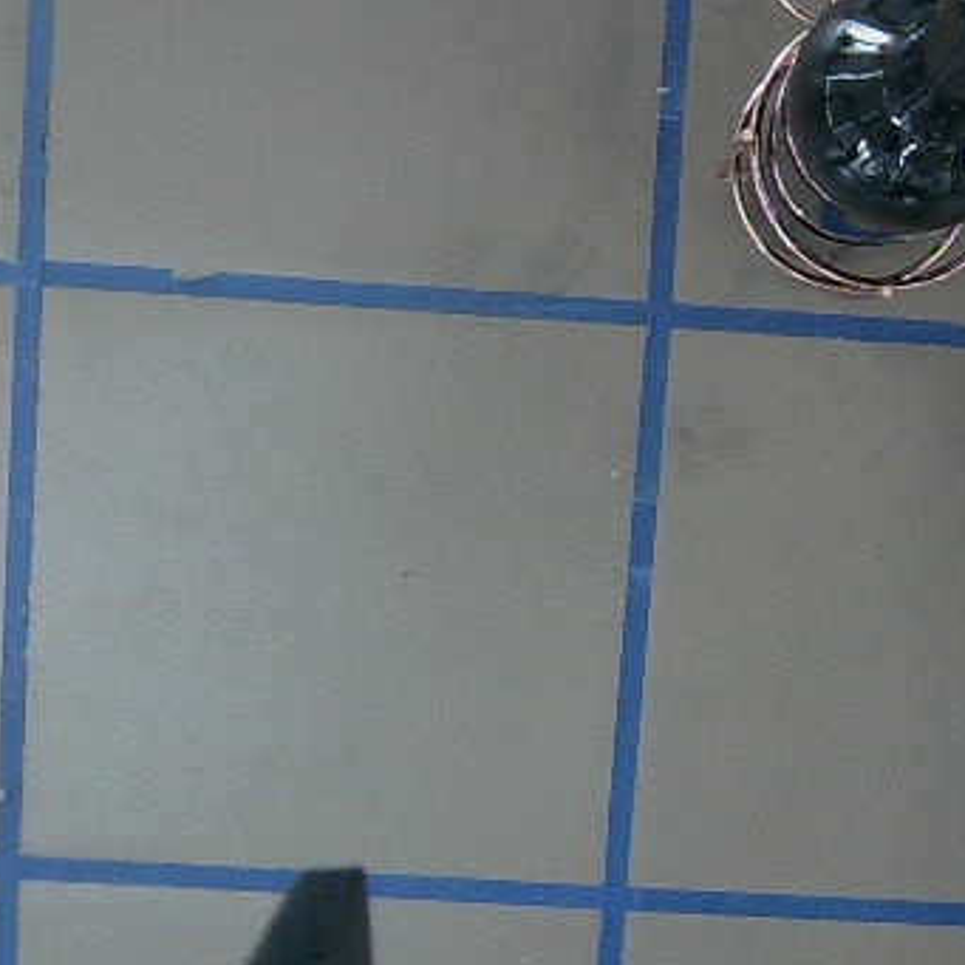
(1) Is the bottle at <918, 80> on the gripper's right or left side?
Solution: right
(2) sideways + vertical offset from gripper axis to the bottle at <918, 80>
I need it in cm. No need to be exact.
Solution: right 5 cm and up 12 cm
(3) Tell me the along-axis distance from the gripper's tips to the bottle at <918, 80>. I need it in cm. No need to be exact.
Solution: about 18 cm
